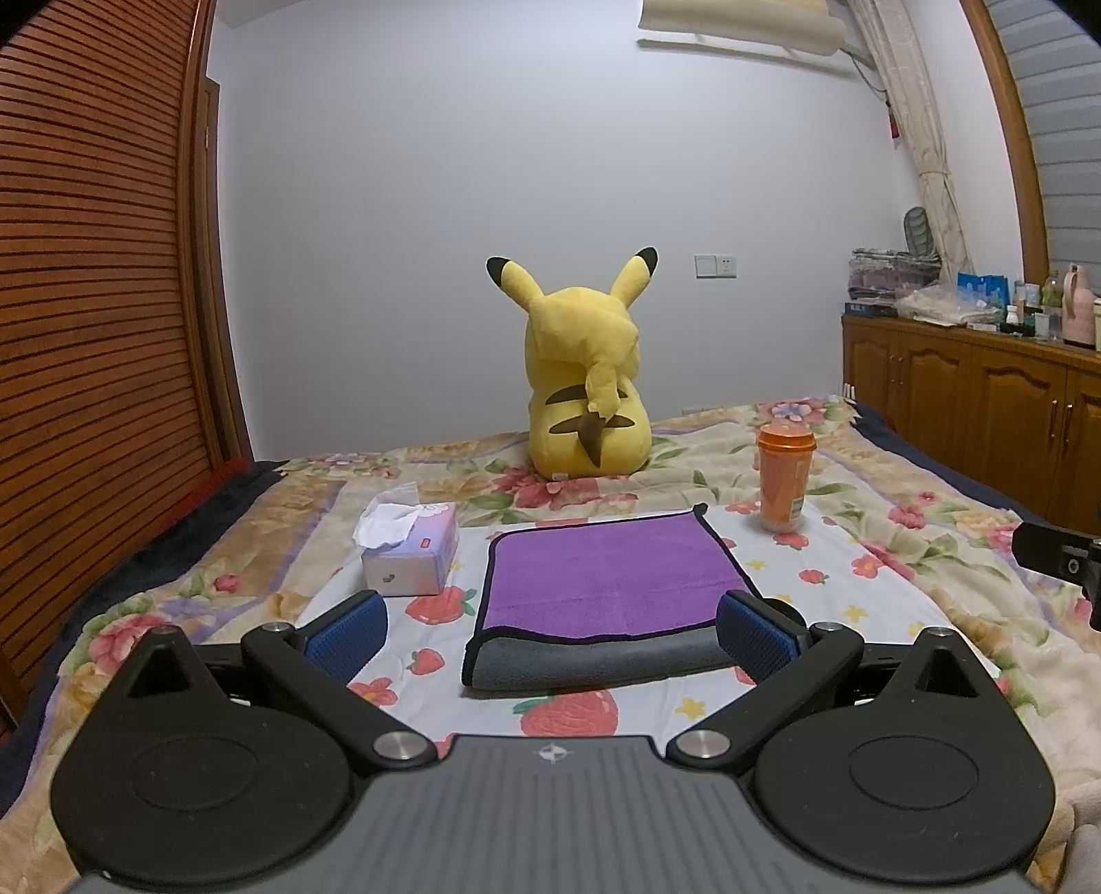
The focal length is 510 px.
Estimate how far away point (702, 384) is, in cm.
197.3
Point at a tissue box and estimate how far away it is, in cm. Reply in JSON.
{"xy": [414, 566], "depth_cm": 55.8}
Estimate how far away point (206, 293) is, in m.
0.851
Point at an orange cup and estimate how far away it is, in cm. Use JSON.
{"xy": [785, 445], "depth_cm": 60.6}
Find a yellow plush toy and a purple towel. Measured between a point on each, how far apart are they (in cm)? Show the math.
Yellow plush toy: at (590, 426), depth ~ 89.7 cm
Purple towel: at (632, 578), depth ~ 57.1 cm
Gap across the image ~ 20.5 cm
Depth gap = 89.7 - 57.1 = 32.6 cm
Distance = sqrt(gap across the image**2 + depth gap**2) = sqrt(20.5**2 + 32.6**2) = 38.5 cm
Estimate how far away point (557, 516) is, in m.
0.813
